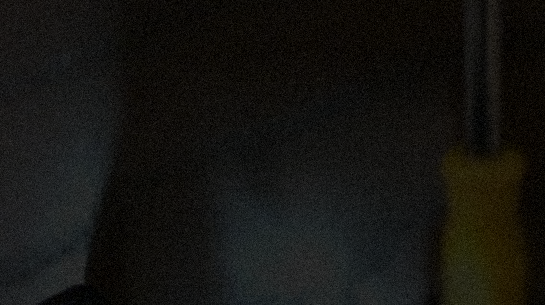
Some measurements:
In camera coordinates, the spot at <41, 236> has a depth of 0.102 m.
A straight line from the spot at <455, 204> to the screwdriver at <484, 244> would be 0.006 m long.
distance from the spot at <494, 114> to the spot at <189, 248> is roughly 0.050 m
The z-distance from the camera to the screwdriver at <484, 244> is 0.076 m.
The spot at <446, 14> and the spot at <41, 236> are 0.068 m apart.
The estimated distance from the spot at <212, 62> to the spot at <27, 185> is 0.034 m.
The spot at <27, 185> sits 0.099 m from the camera.
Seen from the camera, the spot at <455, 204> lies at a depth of 0.077 m.
